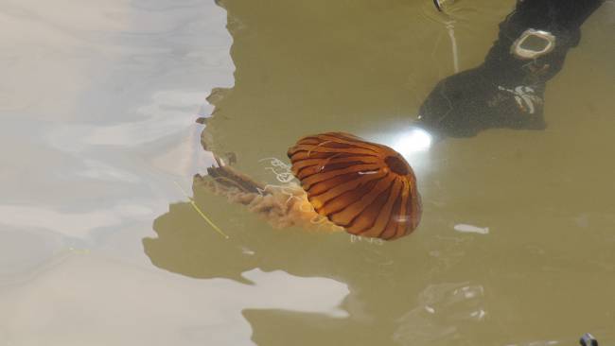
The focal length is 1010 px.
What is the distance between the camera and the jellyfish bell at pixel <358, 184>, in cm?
roughly 137.7 cm
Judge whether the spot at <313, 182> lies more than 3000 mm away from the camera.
no
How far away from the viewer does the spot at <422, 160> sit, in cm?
roughly 146.6 cm
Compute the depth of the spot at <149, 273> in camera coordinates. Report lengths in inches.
roughly 51.6 in
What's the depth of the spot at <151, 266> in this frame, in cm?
roughly 131.8 cm
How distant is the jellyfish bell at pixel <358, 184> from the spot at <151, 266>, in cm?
roughly 29.8 cm
